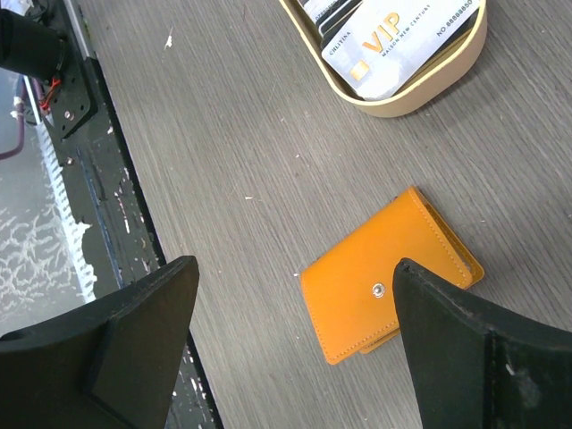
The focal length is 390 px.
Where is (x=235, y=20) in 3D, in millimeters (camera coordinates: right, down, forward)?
(-45, -176, 352)

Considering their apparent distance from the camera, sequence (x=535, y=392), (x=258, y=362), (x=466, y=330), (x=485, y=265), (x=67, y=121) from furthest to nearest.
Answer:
(x=67, y=121) > (x=258, y=362) > (x=485, y=265) > (x=466, y=330) > (x=535, y=392)

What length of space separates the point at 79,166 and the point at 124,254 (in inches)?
4.99

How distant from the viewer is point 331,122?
0.978ft

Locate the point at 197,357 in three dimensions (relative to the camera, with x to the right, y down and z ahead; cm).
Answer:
(-8.2, 13.4, 36.1)

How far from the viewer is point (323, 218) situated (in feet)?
0.98

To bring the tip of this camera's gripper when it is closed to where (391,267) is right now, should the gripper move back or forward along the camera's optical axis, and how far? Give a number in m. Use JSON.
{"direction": "forward", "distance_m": 0.089}

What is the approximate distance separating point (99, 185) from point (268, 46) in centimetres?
24.7

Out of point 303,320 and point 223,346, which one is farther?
point 223,346

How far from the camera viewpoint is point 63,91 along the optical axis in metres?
0.47

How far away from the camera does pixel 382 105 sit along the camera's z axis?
0.24m

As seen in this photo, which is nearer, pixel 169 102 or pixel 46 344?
pixel 46 344

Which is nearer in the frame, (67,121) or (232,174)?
(232,174)

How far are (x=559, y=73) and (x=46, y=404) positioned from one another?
0.28 metres

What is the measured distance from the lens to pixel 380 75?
0.781ft

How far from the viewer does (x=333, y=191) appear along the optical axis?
0.29 metres

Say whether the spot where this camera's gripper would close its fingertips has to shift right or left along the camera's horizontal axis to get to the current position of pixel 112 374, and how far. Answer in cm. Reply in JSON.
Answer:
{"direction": "left", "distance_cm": 4.0}

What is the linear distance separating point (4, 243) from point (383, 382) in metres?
0.54

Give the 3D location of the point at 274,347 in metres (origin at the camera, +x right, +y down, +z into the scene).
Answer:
(-0.009, 0.109, 0.316)

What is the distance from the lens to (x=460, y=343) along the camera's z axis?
86mm

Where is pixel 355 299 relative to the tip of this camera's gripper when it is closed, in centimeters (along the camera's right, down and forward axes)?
(4.2, 3.5, 9.8)

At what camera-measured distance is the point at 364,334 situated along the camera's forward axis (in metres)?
0.24

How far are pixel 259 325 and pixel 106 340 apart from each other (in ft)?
0.83

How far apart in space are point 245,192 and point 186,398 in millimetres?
202

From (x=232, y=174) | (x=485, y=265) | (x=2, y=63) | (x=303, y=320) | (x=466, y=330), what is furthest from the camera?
(x=2, y=63)

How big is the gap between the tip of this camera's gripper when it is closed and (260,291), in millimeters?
183

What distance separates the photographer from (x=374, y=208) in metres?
0.28
